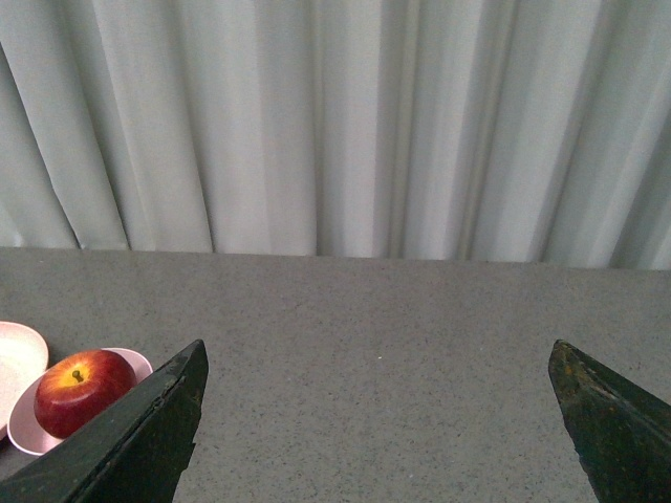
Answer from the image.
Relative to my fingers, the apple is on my left.
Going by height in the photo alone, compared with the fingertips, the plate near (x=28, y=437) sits lower.
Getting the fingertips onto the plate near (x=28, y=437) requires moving 288 mm left, 262 mm down and 167 mm forward.
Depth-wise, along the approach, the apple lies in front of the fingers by 178 mm.
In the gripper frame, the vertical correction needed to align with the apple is 204 mm down.
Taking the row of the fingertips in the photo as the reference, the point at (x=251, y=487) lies below it.
